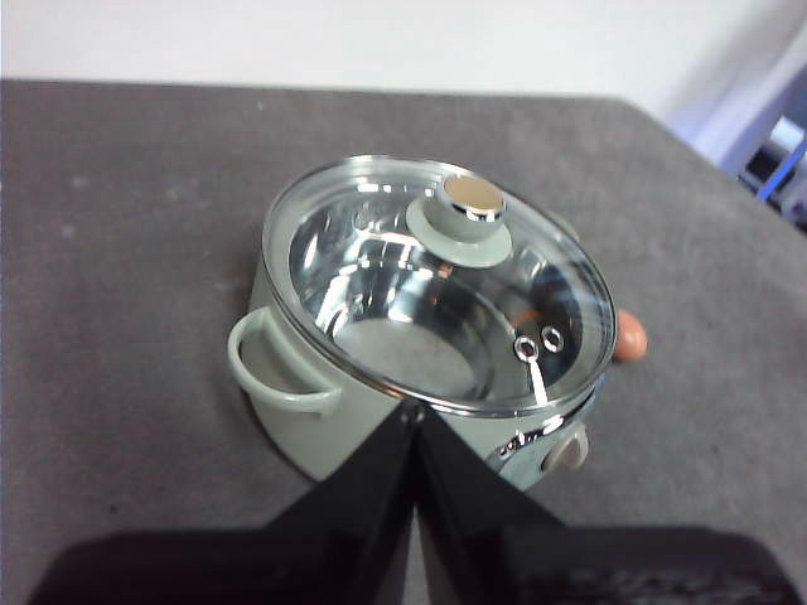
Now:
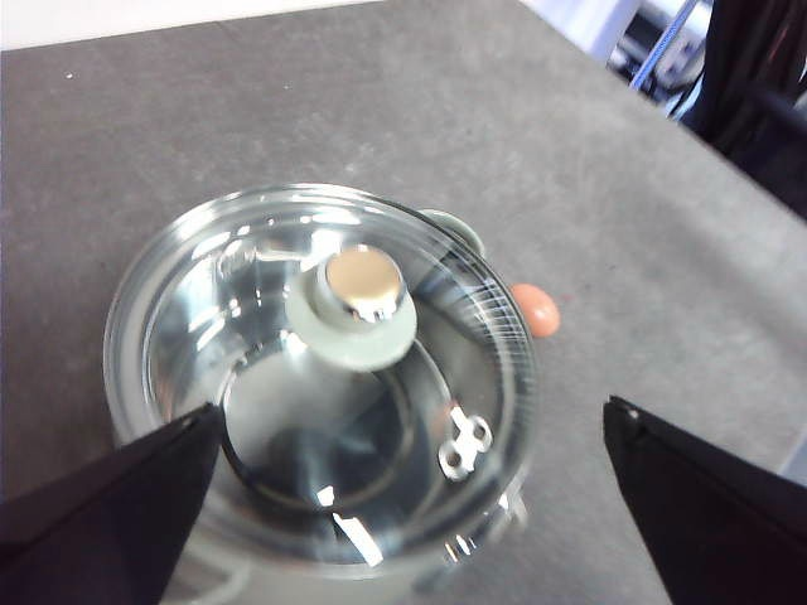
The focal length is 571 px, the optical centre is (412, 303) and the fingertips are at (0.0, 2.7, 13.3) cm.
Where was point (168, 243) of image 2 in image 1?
[329, 178]
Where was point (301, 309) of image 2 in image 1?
[421, 221]
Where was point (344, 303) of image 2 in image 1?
[457, 205]
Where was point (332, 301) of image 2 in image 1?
[447, 203]
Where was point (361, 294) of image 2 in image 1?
[470, 205]
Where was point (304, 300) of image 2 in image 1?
[423, 216]
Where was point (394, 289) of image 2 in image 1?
[495, 208]
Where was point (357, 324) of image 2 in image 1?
[463, 227]
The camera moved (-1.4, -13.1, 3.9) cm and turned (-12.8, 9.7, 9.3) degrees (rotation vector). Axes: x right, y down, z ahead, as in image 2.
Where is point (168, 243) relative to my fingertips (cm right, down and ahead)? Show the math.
In image 1: (329, 178)
Lens distortion: small
Corrected for the turn = (329, 178) rotated by (12.8, -9.7, -9.3) degrees = (183, 52)
Shift in y = 52 - 243 = -191 px
Pixels from centre = 52 - 303 = -251 px
Depth = (focal length · move down - pixels from centre · move ahead) / shift = (571 · (-13.1) - (-251) · 3.9) / (-191) = (-7480.1 - (-978.9)) / (-191) = -6501.2 / (-191) = 34.0 cm
Right of the camera = (x - centre x) · depth / focal length = (168 - 412) · 34.0 / 571 = -14.5 cm
Down from the camera = (y - centre y) · depth / focal length = (243 - 303) · 34.0 / 571 = -3.6 cm
From the fingertips = (right, down, depth) - fingertips = (-14.5, -3.6, 34.0) - (0.0, 2.7, 13.3) = (-14.5, -6.3, 20.7) cm
Between the fingers? no
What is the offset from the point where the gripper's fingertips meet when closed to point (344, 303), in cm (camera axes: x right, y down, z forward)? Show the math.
In image 1: (457, 205)
Lens distortion: small
Corrected for the turn = (457, 205) rotated by (12.8, -9.7, -9.3) degrees = (331, 67)
Shift in y = 67 - 303 = -236 px
Pixels from centre = 67 - 303 = -236 px
Depth = (focal length · move down - pixels from centre · move ahead) / shift = (571 · (-13.1) - (-236) · 3.9) / (-236) = (-7480.1 - (-920.4)) / (-236) = -6559.7 / (-236) = 27.8 cm
Right of the camera = (x - centre x) · depth / focal length = (344 - 412) · 27.8 / 571 = -3.3 cm
Down from the camera = (y - centre y) · depth / focal length = (303 - 303) · 27.8 / 571 = 0.0 cm
From the fingertips = (right, down, depth) - fingertips = (-3.3, 0.0, 27.8) - (0.0, 2.7, 13.3) = (-3.3, -2.7, 14.5) cm
Between the fingers? no
